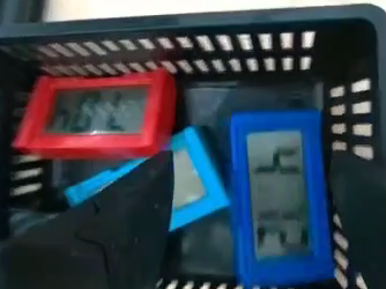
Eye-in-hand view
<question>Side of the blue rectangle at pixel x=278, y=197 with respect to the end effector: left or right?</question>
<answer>right</answer>
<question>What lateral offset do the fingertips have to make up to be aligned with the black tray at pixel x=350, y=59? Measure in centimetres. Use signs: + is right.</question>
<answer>+3.2</answer>
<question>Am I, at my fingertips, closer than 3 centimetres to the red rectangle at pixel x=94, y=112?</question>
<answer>no</answer>
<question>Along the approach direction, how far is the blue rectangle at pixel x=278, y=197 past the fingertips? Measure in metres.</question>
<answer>0.020</answer>
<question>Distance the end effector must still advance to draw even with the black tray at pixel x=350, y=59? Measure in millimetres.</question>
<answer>18</answer>
